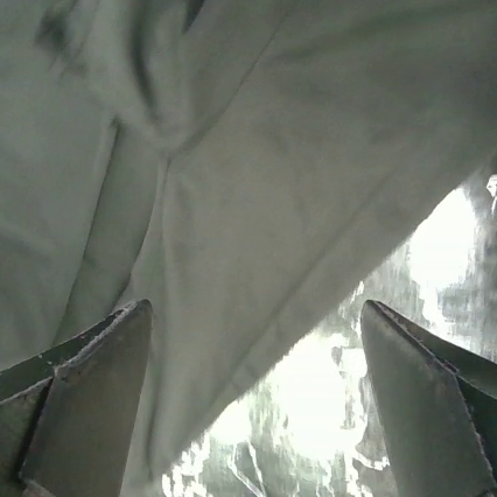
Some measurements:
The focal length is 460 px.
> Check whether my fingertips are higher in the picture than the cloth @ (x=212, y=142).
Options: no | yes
no
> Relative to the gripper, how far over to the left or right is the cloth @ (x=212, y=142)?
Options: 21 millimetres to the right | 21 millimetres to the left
21 millimetres to the left
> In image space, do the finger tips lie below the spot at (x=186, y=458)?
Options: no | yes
no
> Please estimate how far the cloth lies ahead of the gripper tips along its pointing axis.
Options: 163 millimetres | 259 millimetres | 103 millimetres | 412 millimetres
103 millimetres
